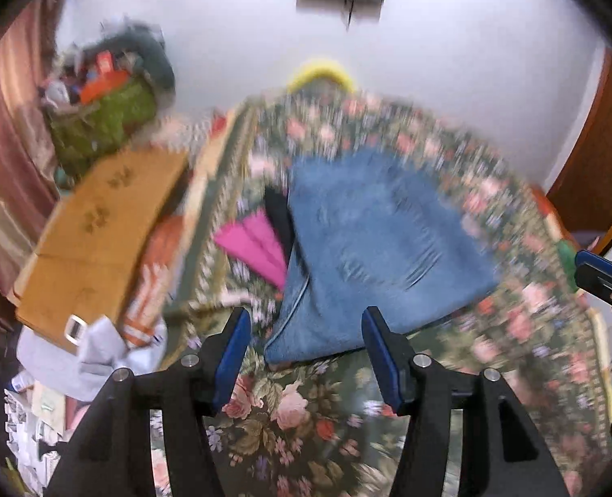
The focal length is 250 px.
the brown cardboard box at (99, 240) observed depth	346 mm
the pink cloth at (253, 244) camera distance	335 mm
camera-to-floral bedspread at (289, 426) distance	187 mm
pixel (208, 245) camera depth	324 mm
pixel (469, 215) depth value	373 mm
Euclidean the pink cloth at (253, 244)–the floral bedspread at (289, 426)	233 mm
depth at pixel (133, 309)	323 mm
